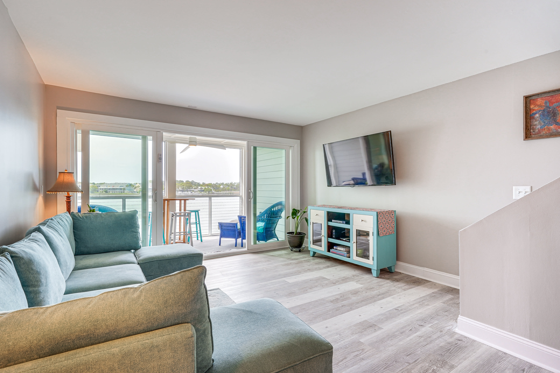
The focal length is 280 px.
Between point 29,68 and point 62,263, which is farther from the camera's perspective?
point 29,68

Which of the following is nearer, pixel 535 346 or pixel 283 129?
pixel 535 346

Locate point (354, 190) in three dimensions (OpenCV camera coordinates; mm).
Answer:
(1173, 66, 4395)

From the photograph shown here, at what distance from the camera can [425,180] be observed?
11.3 ft

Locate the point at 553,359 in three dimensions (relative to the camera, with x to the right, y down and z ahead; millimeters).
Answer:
(1671, 1058, 1698)

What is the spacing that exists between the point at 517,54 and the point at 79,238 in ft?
14.7

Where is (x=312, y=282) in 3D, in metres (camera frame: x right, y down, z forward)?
(0.38, 1.13, 3.29)

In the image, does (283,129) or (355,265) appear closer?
(355,265)

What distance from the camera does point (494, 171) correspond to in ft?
9.28

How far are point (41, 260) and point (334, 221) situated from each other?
3407 mm

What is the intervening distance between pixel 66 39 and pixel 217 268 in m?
3.00

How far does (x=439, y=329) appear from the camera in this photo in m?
2.20

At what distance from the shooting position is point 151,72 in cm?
293

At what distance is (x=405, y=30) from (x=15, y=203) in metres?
3.36

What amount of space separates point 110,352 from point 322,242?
3828mm

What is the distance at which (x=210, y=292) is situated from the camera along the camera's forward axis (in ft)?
9.82

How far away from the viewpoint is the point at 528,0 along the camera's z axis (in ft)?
5.91

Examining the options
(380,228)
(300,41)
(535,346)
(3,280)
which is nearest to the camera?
(3,280)

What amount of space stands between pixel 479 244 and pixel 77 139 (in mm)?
4421

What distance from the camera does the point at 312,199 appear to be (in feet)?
17.2

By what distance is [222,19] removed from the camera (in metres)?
2.03

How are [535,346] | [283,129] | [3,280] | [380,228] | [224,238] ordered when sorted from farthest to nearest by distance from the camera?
[224,238], [283,129], [380,228], [535,346], [3,280]

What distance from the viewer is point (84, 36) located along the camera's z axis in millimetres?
2264
